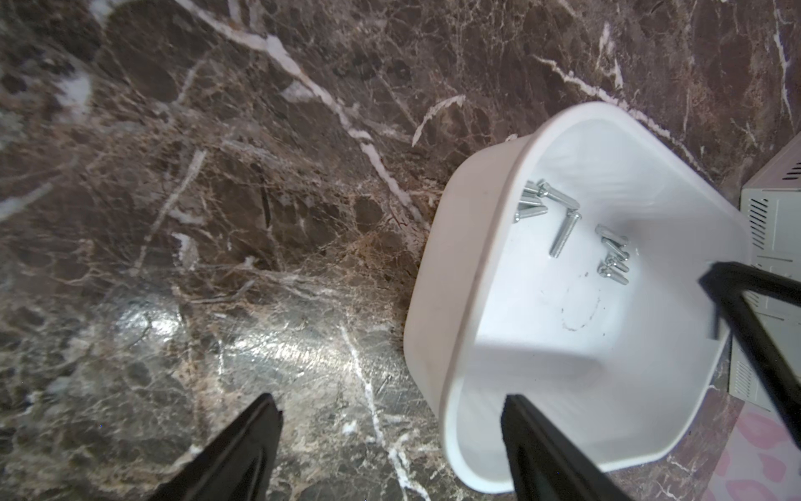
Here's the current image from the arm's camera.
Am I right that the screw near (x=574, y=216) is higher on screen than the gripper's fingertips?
Yes.

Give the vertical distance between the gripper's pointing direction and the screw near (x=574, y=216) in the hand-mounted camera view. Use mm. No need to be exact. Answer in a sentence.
According to the wrist camera, the screw near (x=574, y=216) sits relative to the claw's center line at 16 mm up.

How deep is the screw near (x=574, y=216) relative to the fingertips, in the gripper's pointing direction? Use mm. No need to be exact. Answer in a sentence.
The approach depth from the fingertips to the screw near (x=574, y=216) is about 131 mm.

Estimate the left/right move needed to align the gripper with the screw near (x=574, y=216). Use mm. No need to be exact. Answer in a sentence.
The sideways correction needed to align the end effector with the screw near (x=574, y=216) is 133 mm to the right.

